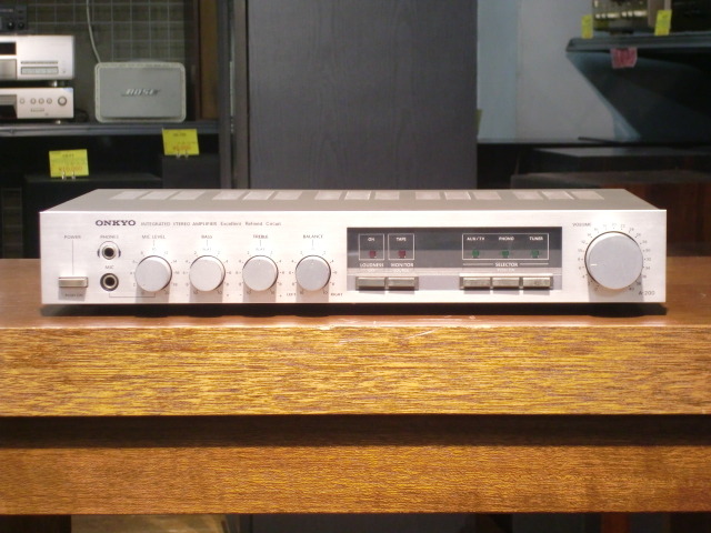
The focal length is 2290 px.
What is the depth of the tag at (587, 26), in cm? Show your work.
Edges: (587, 14), (587, 38)
Physical span ≈ 6.7 cm
Apparent span = 38 - 14 = 24 px
Distance = focal length · physical span / apparent span = 2290 · 6.7 / 24 = 639.3 cm
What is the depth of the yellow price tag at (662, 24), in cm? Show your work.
Edges: (663, 9), (661, 35)
Physical span ≈ 6.5 cm
Apparent span = √((663 - 661)² + (35 - 9)²) = 26 px
Distance = focal length · physical span / apparent span = 2290 · 6.5 / 26 = 572.5 cm
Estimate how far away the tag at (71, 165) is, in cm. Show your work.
Edges: (49, 164), (88, 164)
Physical span ≈ 9.6 cm
Apparent span = 88 - 49 = 39 px
Distance = focal length · physical span / apparent span = 2290 · 9.6 / 39 = 563.7 cm
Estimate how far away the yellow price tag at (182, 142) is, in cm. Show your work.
Edges: (162, 142), (198, 142)
Physical span ≈ 8.9 cm
Apparent span = 198 - 162 = 36 px
Distance = focal length · physical span / apparent span = 2290 · 8.9 / 36 = 566.1 cm
